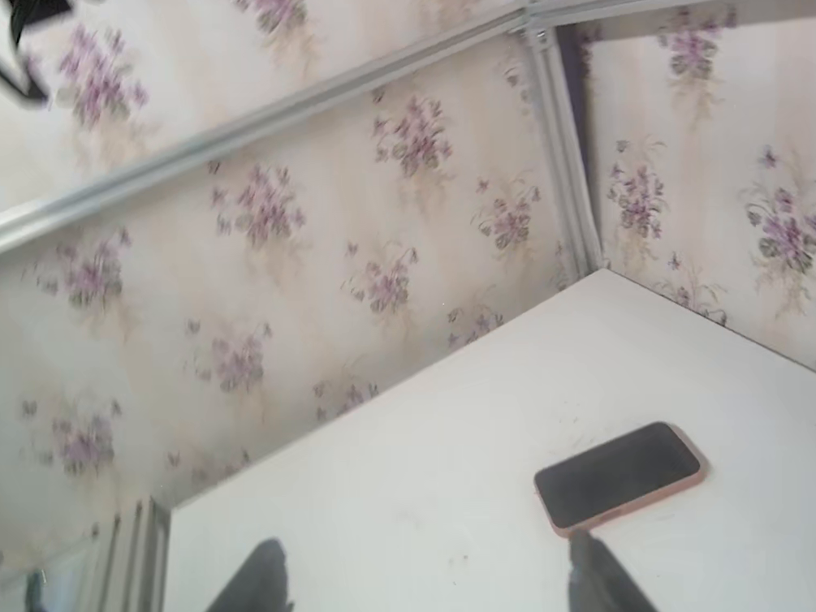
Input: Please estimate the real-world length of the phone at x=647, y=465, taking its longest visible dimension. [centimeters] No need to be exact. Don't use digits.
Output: fifteen centimetres
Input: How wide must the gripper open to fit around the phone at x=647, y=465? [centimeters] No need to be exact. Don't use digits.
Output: seven centimetres
